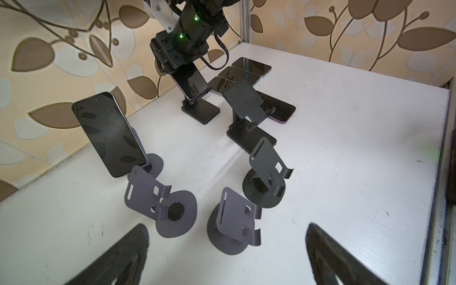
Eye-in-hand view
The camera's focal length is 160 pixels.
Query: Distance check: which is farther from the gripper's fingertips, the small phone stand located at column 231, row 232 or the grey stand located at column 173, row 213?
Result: grey stand
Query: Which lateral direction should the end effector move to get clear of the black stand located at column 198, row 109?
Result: right
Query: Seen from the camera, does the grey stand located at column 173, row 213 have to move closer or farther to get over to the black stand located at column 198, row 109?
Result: farther
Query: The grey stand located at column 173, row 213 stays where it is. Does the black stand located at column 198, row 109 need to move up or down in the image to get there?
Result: down
